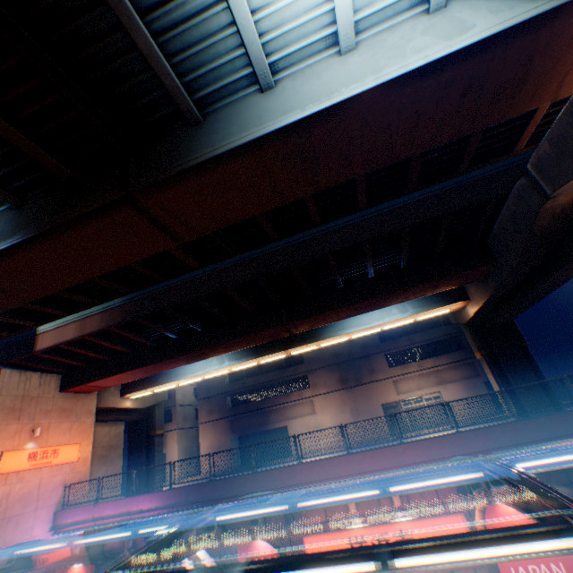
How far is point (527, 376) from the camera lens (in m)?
19.8

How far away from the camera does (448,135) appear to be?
6.62m

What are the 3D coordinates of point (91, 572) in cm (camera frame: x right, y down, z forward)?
(-1005, 1476, 1478)

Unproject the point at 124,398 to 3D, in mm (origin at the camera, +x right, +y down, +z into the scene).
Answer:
(-13687, 9517, 24266)

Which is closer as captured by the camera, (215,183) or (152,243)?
(215,183)

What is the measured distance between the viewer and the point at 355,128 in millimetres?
5977

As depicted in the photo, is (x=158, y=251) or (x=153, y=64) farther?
(x=158, y=251)

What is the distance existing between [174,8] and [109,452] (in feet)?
98.3

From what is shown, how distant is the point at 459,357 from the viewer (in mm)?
31547

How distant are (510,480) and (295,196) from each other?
23.5 feet

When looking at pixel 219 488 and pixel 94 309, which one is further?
pixel 94 309

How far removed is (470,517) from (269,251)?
43.0ft

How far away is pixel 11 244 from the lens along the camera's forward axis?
6.98 metres

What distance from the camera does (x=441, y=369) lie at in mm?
31891

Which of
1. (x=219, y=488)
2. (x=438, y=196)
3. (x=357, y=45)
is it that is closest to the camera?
(x=357, y=45)

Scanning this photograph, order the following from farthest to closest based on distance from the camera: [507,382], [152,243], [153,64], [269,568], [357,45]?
[507,382] > [152,243] > [357,45] > [153,64] > [269,568]

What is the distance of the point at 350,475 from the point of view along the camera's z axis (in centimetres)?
1305

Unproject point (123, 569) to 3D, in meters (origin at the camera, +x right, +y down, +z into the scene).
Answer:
(-2.88, 4.99, 5.05)

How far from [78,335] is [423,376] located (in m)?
32.3

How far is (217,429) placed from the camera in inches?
1443

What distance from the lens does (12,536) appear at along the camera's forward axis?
1480cm

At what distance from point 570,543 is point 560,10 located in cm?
778

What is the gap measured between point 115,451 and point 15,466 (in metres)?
10.2
